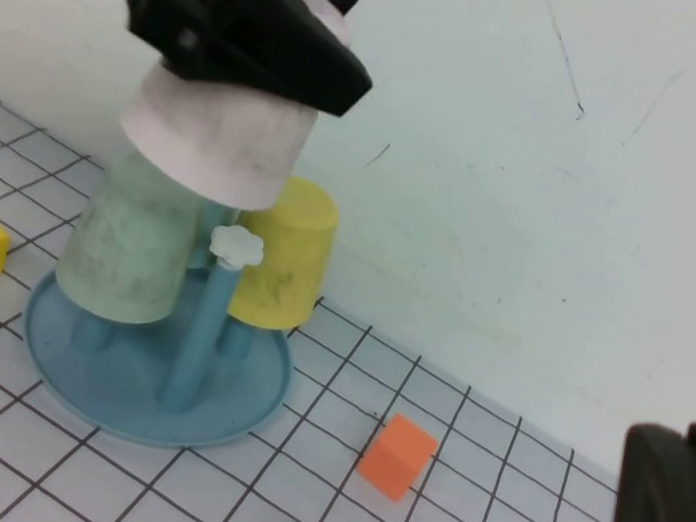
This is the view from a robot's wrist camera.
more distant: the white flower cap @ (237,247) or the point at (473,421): The point at (473,421)
